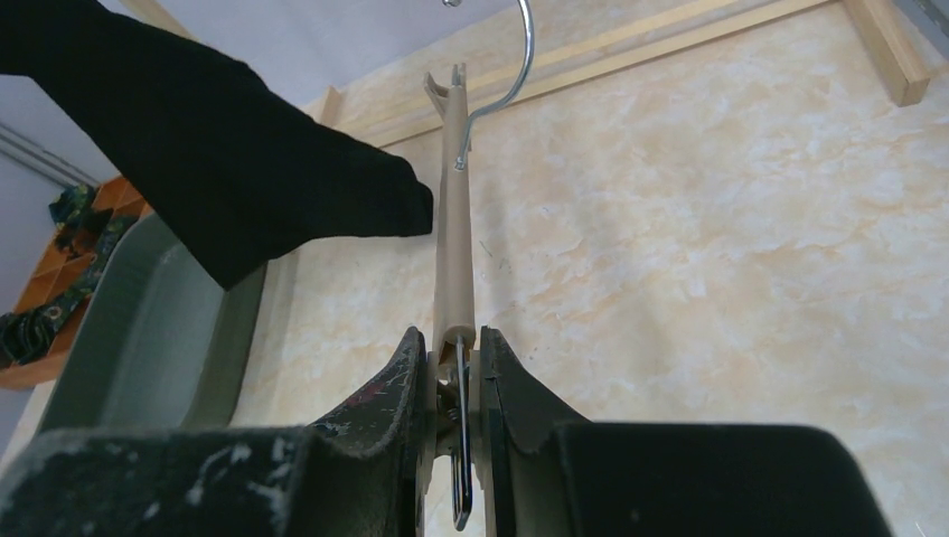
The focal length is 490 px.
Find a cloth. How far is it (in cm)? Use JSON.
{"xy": [259, 181], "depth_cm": 34.9}
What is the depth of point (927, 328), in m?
0.280
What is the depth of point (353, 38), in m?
0.673
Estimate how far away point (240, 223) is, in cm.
34.6
